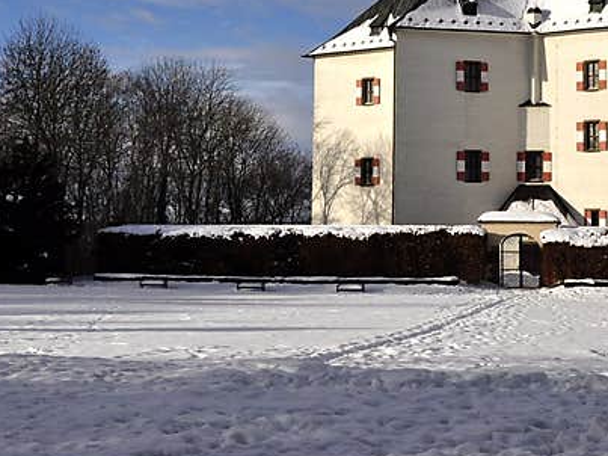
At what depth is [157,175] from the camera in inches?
2459

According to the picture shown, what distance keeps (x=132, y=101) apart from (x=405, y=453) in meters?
56.3

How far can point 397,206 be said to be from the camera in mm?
43355

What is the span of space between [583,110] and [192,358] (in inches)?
1251

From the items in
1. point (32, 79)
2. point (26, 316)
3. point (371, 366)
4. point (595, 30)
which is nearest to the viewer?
point (371, 366)

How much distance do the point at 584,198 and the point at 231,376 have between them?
3265cm

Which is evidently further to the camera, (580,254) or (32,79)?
(32,79)

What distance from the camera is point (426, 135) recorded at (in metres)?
43.5

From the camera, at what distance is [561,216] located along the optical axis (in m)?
41.6

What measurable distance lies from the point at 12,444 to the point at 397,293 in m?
24.6

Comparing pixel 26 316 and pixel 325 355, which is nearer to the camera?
pixel 325 355

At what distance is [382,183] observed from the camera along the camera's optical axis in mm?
43789

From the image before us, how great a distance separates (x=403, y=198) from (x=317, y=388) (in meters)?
32.6

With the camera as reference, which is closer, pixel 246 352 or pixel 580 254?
pixel 246 352

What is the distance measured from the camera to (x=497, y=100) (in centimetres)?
4389

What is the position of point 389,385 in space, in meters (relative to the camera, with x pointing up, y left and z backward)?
(-1.51, -0.83, -11.19)

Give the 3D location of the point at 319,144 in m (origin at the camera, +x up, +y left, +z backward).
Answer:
(3.35, -0.61, -46.01)

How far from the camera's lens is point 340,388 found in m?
11.0

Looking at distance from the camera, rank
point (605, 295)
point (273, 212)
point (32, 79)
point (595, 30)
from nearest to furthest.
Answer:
point (605, 295)
point (595, 30)
point (32, 79)
point (273, 212)

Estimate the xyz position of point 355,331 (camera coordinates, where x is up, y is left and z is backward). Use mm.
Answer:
(-1613, -815, -18271)

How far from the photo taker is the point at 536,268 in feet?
137

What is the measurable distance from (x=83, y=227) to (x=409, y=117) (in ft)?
41.5

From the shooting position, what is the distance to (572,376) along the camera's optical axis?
11.7 meters
